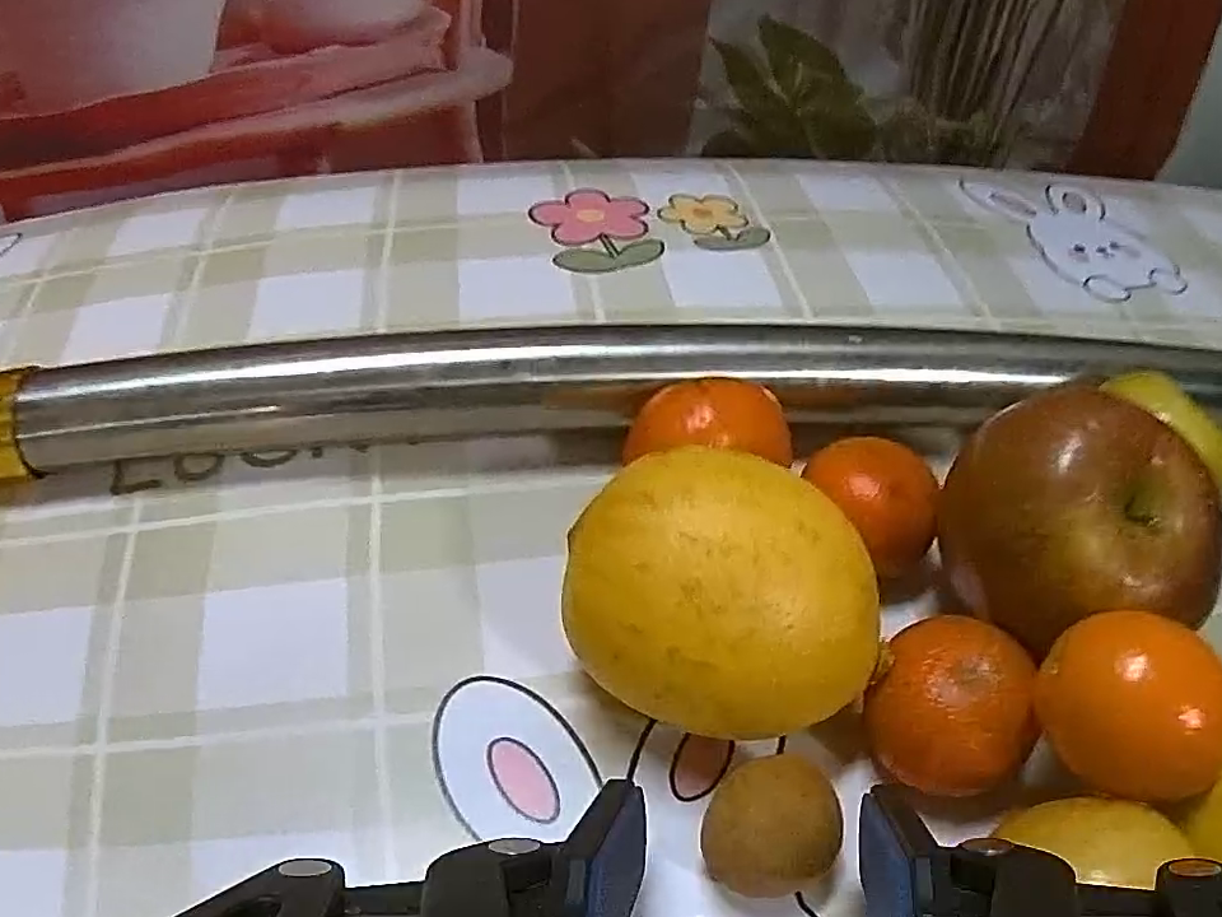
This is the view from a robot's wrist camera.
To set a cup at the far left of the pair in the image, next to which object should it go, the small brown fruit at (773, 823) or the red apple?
the small brown fruit
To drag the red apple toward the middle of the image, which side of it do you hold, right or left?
left
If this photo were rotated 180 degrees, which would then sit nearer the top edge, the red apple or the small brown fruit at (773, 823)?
the small brown fruit
